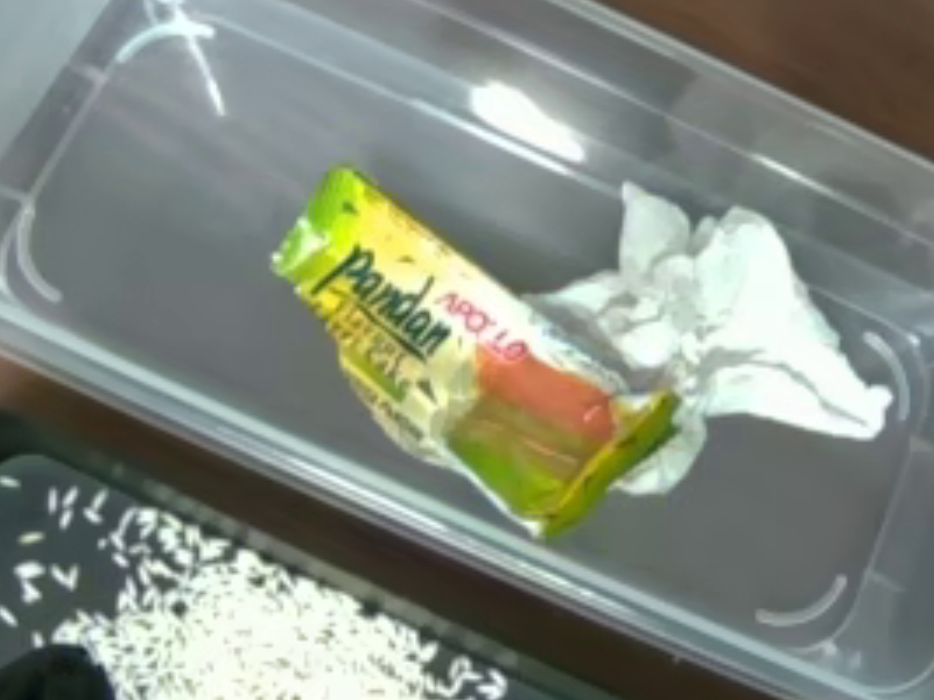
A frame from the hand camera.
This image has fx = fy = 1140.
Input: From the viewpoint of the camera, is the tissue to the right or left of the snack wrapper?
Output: right
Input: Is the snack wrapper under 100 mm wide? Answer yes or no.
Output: Yes
